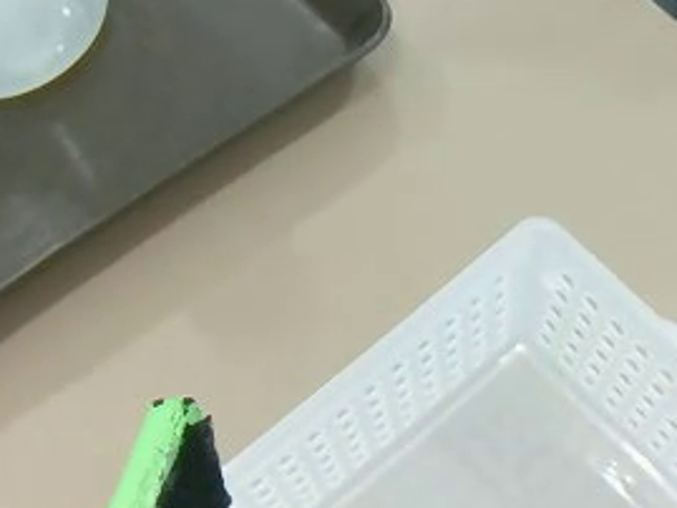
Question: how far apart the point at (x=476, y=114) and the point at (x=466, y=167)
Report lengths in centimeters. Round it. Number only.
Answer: 3

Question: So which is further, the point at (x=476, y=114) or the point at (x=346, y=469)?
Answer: point at (x=476, y=114)

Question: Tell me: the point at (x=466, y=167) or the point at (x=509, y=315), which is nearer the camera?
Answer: point at (x=509, y=315)

